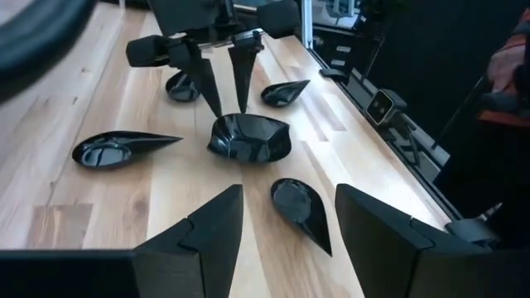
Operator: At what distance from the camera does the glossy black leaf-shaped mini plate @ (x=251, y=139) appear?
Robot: I'd estimate 11.3 inches.
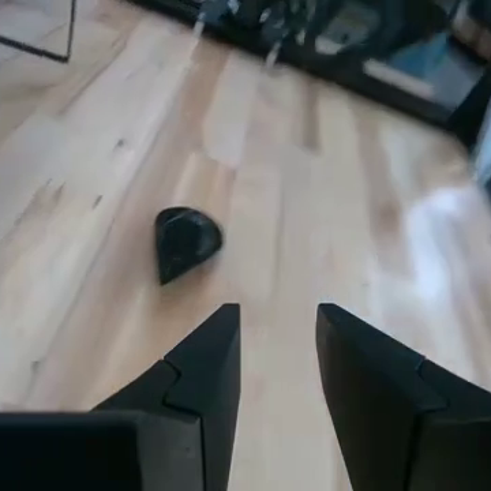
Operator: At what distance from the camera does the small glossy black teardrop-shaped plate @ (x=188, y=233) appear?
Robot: I'd estimate 11.8 inches.
